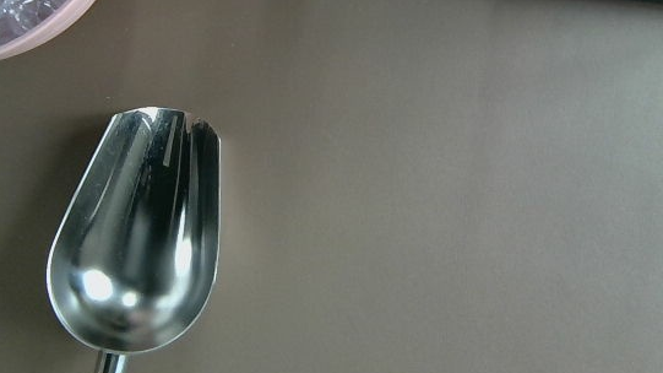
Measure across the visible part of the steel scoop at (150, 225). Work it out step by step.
Real size ≈ 14.6 cm
Opposite edges: (95, 348), (197, 121)
Size in the image = √((197 - 95)² + (348 - 121)²) = 249 px
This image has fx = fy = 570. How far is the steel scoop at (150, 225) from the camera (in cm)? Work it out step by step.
Distance = focal length · real size / size in the image = 570 · 14.6 / 249 = 33.4 cm
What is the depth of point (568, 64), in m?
0.383
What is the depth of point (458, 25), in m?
0.384
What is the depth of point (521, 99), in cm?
38.1
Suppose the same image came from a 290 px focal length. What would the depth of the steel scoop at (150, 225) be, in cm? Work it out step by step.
Distance = focal length · real size / size in the image = 290 · 14.6 / 249 = 17.0 cm
